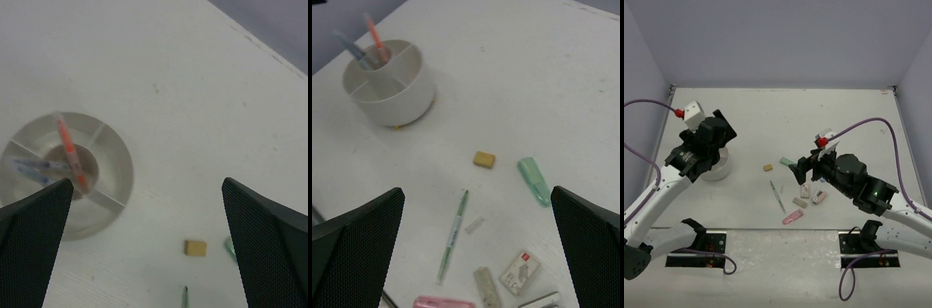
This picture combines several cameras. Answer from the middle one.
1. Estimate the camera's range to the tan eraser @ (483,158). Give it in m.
That's 0.423 meters.
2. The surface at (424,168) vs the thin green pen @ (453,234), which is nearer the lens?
Going with the thin green pen @ (453,234).
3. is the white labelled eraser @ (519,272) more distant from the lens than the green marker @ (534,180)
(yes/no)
No
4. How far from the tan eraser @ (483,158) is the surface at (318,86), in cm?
It's about 44.8 centimeters.
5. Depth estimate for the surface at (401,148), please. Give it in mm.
Roughly 479 millimeters from the viewpoint.
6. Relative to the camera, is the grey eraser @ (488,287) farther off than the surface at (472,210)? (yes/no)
No
